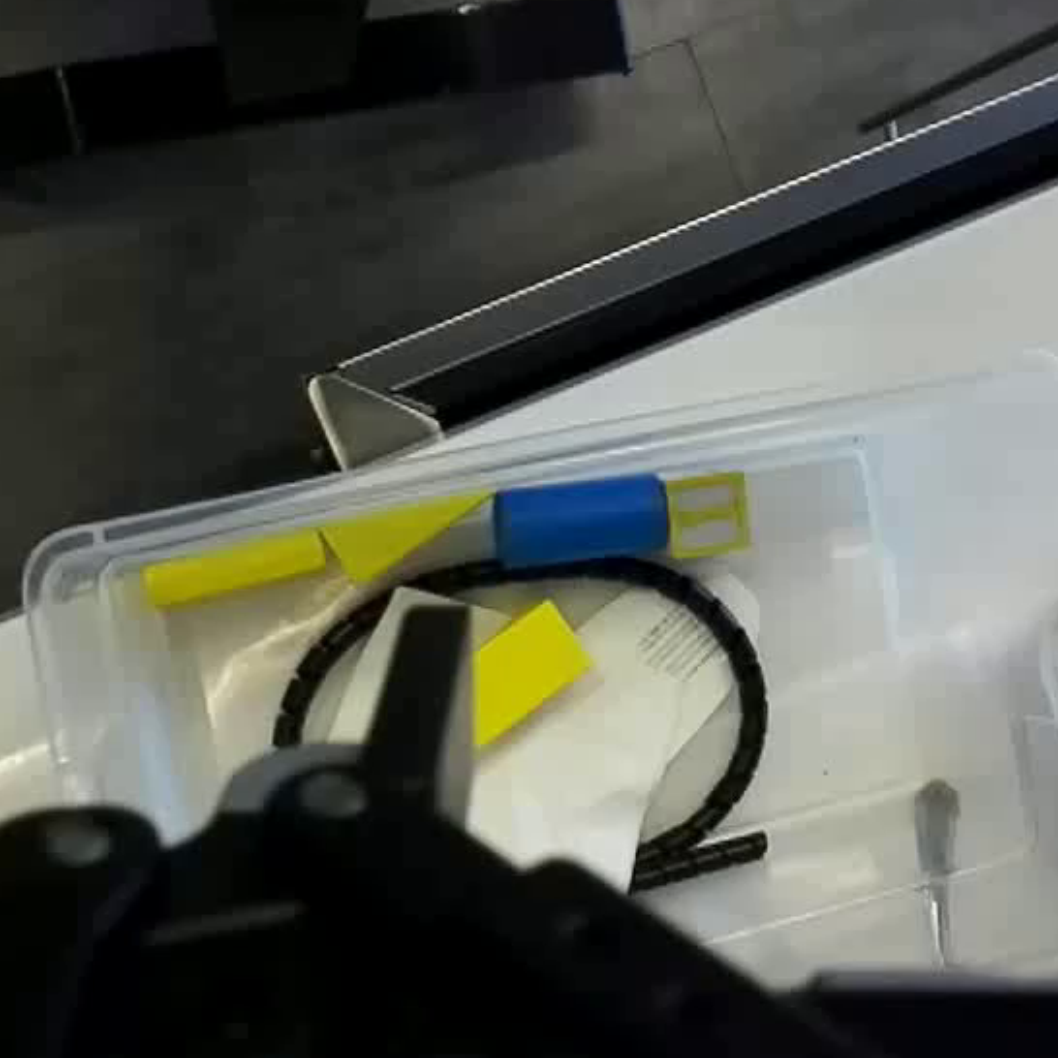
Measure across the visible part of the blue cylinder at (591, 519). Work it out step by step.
Real size ≈ 6.5 cm
Edges: (492, 530), (668, 512)
Size in the image = √((668 − 492)² + (530 − 512)²) = 177 px
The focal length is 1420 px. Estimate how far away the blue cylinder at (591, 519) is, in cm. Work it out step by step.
Distance = focal length × real size ÷ size in the image = 1420 × 6.5 ÷ 177 = 52.1 cm
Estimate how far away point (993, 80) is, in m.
1.50
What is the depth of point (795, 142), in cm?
148.0
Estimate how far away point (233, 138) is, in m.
1.35
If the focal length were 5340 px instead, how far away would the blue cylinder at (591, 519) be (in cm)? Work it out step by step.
Distance = focal length × real size ÷ size in the image = 5340 × 6.5 ÷ 177 = 196.1 cm
